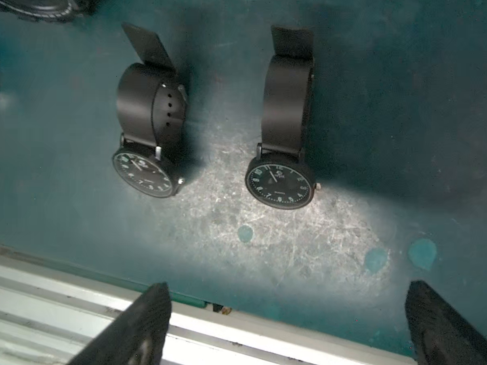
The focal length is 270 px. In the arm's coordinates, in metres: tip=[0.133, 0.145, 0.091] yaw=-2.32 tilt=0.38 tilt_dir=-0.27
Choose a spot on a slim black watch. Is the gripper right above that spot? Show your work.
Slim black watch: pixel (280, 160)
Where the gripper would land: (309, 209)
Offset right in the image ~ -0.014 m
Offset up in the image ~ 0.035 m
Image right, in the arm's axes = (cos(yaw), sin(yaw)) = (cos(-2.32), sin(-2.32)) = (-0.681, -0.732)
Image up, in the arm's axes = (-sin(yaw), cos(yaw)) = (0.732, -0.681)
Move = offset right * image right + offset up * image up = -0.014 * (-0.681, -0.732) + 0.035 * (0.732, -0.681) = (0.035, -0.014) m
Target = tip + move = (0.133, 0.145) + (0.035, -0.014) = (0.168, 0.131) m
Length of the move = sqrt(0.035**2 + (-0.014)**2) = 0.038 m
Lined up (within 0.02 m)? 0.038 >= 0.02, so no
